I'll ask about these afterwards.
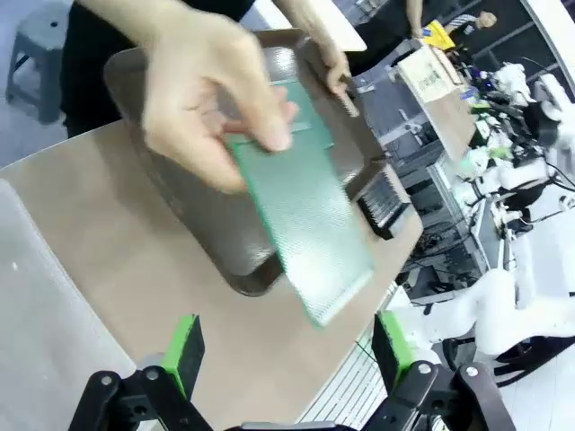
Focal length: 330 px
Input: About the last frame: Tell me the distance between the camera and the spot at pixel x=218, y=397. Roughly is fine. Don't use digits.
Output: Forty-three centimetres
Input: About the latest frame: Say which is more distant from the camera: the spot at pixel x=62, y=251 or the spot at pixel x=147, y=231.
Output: The spot at pixel x=147, y=231
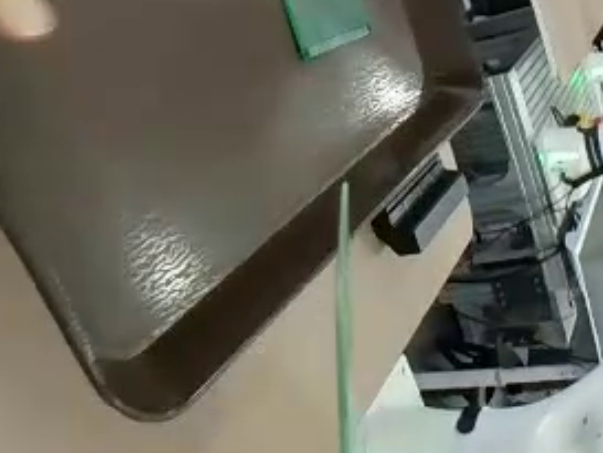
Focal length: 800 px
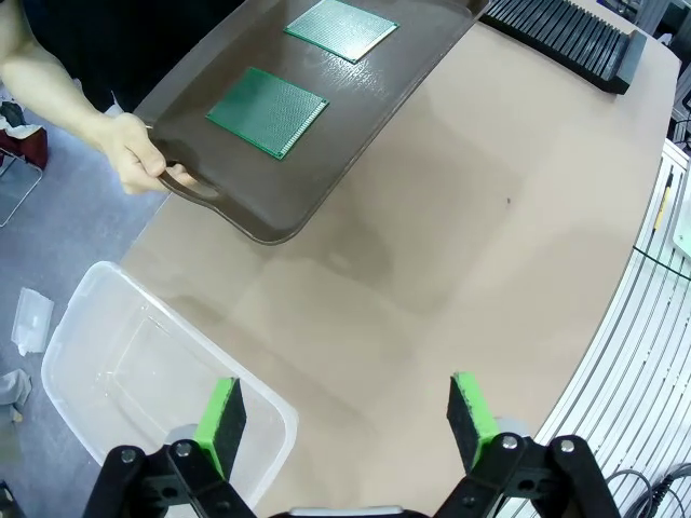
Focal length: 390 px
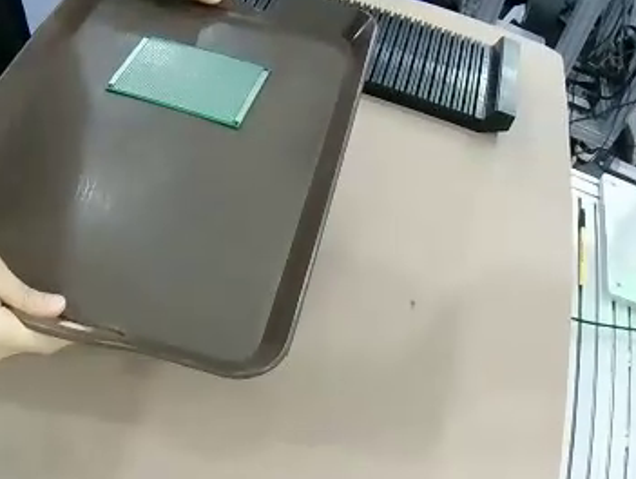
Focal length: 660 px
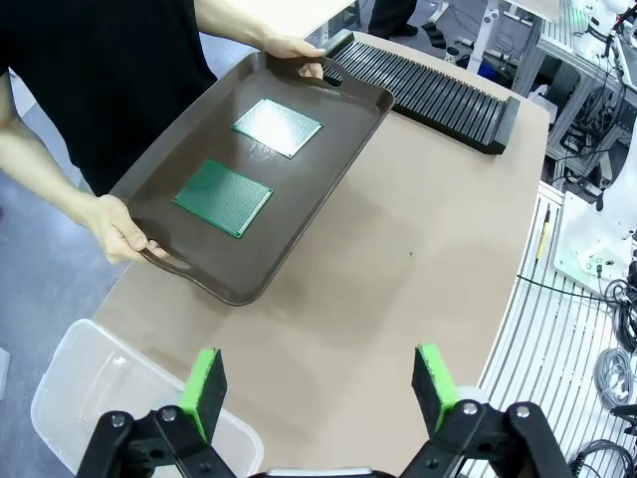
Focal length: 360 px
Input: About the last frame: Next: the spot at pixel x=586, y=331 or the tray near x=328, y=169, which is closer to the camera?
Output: The tray near x=328, y=169
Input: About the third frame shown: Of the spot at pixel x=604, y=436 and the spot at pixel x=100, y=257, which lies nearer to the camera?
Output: The spot at pixel x=604, y=436
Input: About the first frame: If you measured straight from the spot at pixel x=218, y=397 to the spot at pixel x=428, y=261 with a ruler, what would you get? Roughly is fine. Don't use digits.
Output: One hundred eighty-three centimetres
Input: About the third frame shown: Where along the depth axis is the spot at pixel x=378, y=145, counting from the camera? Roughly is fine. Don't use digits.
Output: Fifty-two centimetres
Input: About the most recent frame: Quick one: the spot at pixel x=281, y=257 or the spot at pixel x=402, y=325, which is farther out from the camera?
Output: The spot at pixel x=402, y=325
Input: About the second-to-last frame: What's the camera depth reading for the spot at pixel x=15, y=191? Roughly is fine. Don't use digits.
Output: Forty-five centimetres
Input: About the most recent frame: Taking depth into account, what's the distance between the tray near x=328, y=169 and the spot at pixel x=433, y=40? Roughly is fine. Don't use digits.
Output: Two hundred forty-three centimetres
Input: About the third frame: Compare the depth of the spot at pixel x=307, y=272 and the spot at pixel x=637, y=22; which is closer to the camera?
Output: The spot at pixel x=307, y=272
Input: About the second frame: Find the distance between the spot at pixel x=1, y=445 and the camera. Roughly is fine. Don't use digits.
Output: Forty-four centimetres
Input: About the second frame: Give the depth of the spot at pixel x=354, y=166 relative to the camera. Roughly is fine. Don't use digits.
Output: Forty-nine centimetres
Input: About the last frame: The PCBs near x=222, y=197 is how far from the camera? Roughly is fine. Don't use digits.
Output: Forty-six centimetres
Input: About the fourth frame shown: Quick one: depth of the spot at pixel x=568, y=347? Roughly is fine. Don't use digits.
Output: Sixty-eight centimetres
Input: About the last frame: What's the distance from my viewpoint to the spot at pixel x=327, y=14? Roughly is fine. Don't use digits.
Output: Ninety-three centimetres
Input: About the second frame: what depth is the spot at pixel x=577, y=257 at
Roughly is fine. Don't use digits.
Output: One hundred eighty-eight centimetres
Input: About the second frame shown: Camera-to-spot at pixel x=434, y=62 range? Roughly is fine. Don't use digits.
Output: Fifty-seven centimetres
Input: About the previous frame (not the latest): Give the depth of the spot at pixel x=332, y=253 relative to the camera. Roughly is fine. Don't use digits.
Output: Sixty-nine centimetres
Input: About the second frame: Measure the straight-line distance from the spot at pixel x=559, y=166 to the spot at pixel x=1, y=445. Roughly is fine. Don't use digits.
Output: One hundred seventy-two centimetres
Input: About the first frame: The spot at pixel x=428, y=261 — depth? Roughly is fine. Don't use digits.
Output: One hundred ninety-six centimetres
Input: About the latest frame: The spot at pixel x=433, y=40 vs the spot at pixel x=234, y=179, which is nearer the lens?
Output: The spot at pixel x=234, y=179
